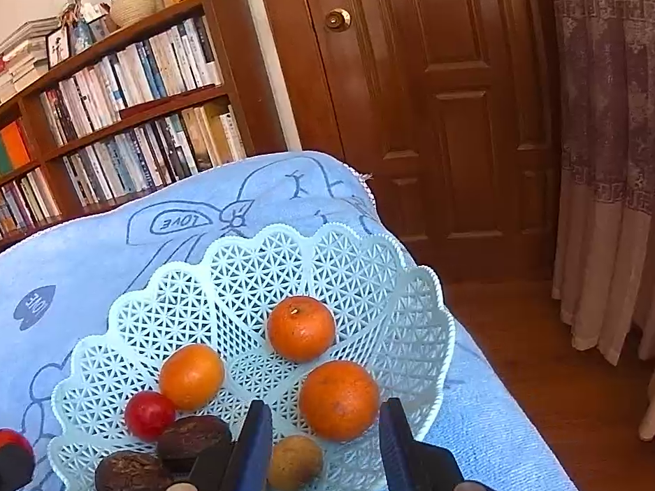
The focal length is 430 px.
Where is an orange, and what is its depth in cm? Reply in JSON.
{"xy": [338, 397], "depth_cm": 19.0}
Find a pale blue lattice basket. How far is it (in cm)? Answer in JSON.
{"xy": [385, 303], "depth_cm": 23.8}
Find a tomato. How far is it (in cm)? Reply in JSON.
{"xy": [148, 413], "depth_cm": 21.0}
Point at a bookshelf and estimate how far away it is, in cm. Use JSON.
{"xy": [245, 88], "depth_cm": 105.5}
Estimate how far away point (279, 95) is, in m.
1.209
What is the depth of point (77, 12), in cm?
94.3
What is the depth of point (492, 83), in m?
1.050
